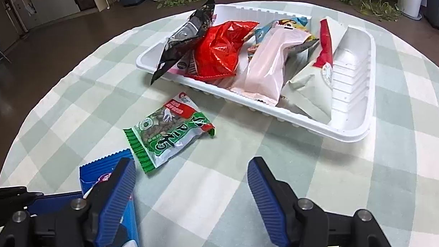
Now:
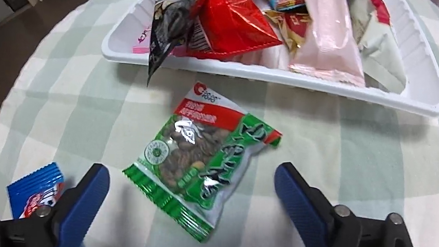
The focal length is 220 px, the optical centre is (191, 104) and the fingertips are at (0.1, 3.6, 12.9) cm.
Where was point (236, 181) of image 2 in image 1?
[180, 148]
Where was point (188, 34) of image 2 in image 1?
[188, 62]
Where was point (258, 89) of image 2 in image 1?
[218, 103]
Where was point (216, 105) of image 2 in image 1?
[185, 105]
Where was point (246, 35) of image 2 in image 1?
[215, 67]
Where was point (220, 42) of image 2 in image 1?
[202, 70]
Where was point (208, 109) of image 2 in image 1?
[181, 106]
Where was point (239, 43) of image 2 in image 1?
[211, 72]
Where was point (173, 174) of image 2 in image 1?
[148, 135]
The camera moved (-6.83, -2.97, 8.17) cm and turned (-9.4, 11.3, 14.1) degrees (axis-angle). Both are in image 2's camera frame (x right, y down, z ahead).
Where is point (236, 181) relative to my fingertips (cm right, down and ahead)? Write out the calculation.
Same point in image 1: (180, 148)
Lens distortion: small
Without the rotation = (180, 148) rotated by (9.4, -11.3, -14.1) degrees = (143, 119)
Parallax in x = 143 - 236 = -93 px
Pixels from centre = 143 - 191 = -48 px
Depth = (focal length * move right - pixels from centre * move ahead) / parallax = (220 * (-6.83) - (-48) * 8.17) / (-93) = (-1502.6 - (-392.16)) / (-93) = -1110.44 / (-93) = 11.9 cm
Right of the camera: about 2.6 cm
Down from the camera: about 4.4 cm
Offset = (right, down, depth) - fingertips = (2.6, 4.4, 11.9) - (0.1, 3.6, 12.9) = (2.5, 0.8, -1.0) cm
Between the fingers? maybe
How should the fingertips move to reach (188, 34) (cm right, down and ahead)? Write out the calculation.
Same point in image 1: (188, 62)
Lens distortion: small
Without the rotation = (188, 62) rotated by (9.4, -11.3, -14.1) degrees = (127, 29)
Parallax in x = 127 - 188 = -61 px
Pixels from centre = 127 - 191 = -64 px
Depth = (focal length * move right - pixels from centre * move ahead) / parallax = (220 * (-6.83) - (-64) * 8.17) / (-61) = (-1502.6 - (-522.88)) / (-61) = -979.72 / (-61) = 16.1 cm
Right of the camera: about -0.2 cm
Down from the camera: about -5.3 cm
Offset = (right, down, depth) - fingertips = (-0.2, -5.3, 16.1) - (0.1, 3.6, 12.9) = (-0.3, -8.9, 3.2) cm
Between the fingers? no
